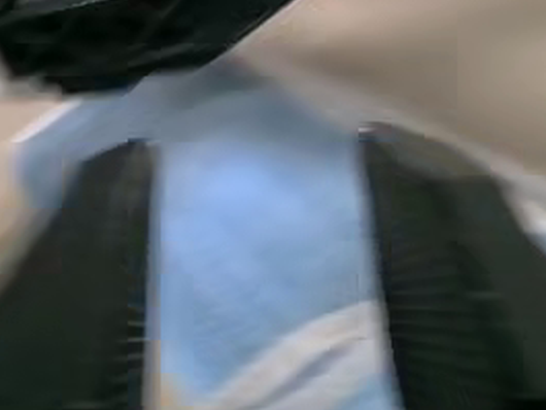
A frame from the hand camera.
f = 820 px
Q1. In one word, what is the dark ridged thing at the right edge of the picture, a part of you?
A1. Finger

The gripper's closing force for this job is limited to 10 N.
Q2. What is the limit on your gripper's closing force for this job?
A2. My gripper's closing force is limited to 10 N.

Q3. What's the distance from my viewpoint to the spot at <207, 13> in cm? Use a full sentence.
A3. Looking through the camera, the spot at <207, 13> is about 16.4 cm away.

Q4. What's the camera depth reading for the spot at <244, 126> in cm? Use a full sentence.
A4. In this image, the depth of the spot at <244, 126> is roughly 30.3 cm.

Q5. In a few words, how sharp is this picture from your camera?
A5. Blurry and low in detail

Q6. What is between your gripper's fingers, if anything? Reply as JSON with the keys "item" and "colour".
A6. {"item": "fabric", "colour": "light blue"}

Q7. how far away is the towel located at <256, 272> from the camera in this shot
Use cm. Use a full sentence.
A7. The distance between the camera and the towel located at <256, 272> comes out to 26.0 cm.

